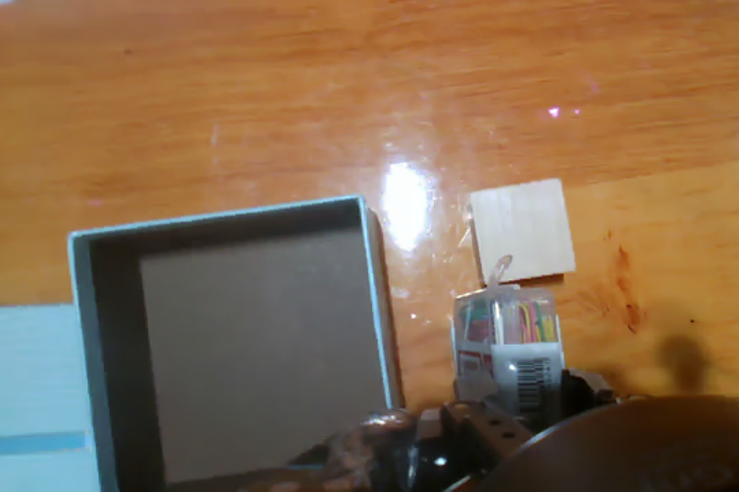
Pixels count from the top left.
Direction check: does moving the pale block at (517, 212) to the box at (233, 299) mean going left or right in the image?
left
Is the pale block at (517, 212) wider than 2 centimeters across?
yes
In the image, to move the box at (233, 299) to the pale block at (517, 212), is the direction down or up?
up
